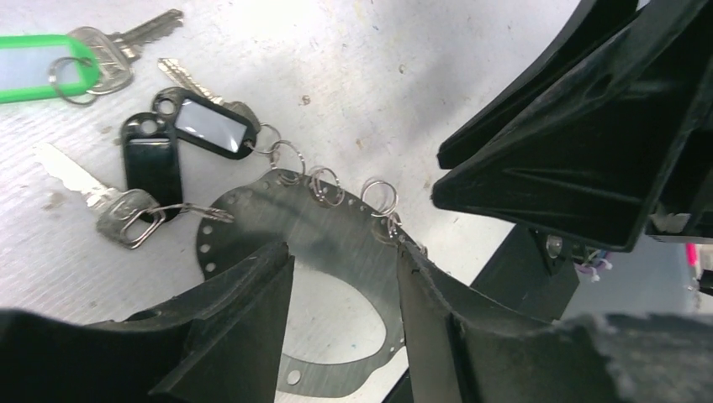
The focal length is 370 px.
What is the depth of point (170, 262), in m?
0.17
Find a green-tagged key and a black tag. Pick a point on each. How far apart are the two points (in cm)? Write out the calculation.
Green-tagged key: at (30, 52), depth ≈ 13.5 cm
Black tag: at (150, 142), depth ≈ 15.8 cm
Difference in the image plane ≈ 4.3 cm
Depth difference = 15.8 - 13.5 = 2.3 cm
Total distance = √(difference in the image plane² + depth difference²) = √(4.3² + 2.3²) = 4.9 cm
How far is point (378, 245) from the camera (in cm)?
23.9
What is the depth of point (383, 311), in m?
0.24
